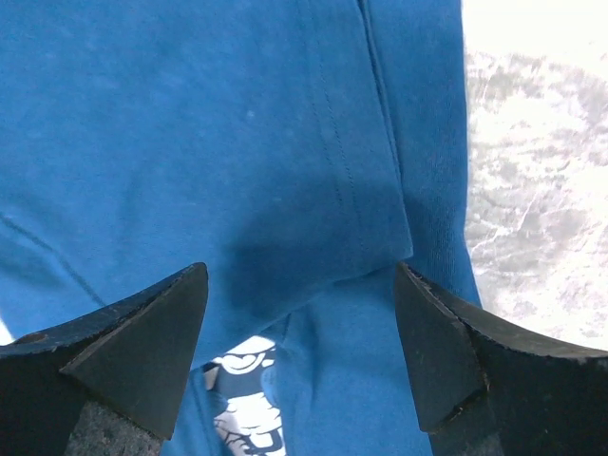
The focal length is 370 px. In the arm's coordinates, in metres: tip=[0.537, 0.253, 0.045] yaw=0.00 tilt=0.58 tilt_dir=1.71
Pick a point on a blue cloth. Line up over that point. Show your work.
Blue cloth: pixel (273, 142)
Going straight down, the gripper lands at: (301, 263)
Offset right in the picture ≈ -0.012 m
Offset up in the picture ≈ 0.050 m
Picture right, in the arm's axes = (cos(yaw), sin(yaw)) = (cos(0.00), sin(0.00)) = (1.000, 0.000)
Picture up, in the arm's axes = (-sin(yaw), cos(yaw)) = (0.000, 1.000)
Move = offset right × picture right + offset up × picture up = -0.012 × (1.000, 0.000) + 0.050 × (0.000, 1.000) = (-0.012, 0.050) m
New position = tip + move = (0.537, 0.253) + (-0.012, 0.050) = (0.525, 0.303) m
Length of the move = √((-0.012)² + 0.050²) = 0.051 m
Lined up to begin with (within 0.02 m)? 0.051 ≥ 0.02, so no
